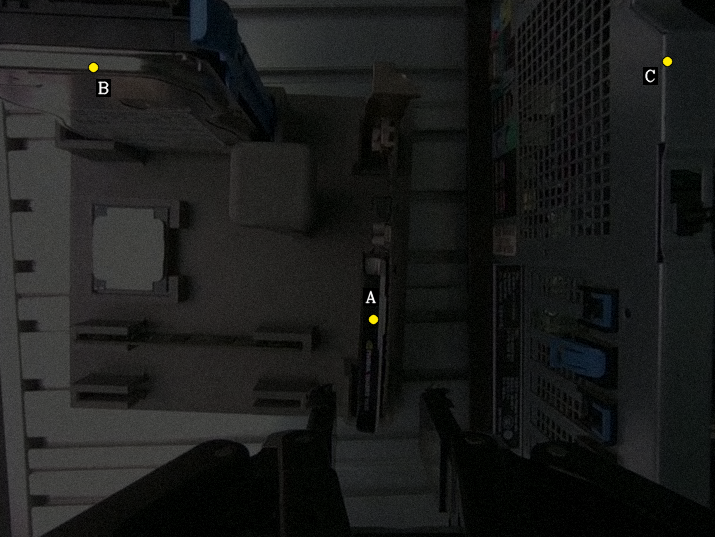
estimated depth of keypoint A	225 mm
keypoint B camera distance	149 mm
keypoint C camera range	134 mm
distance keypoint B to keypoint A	152 mm
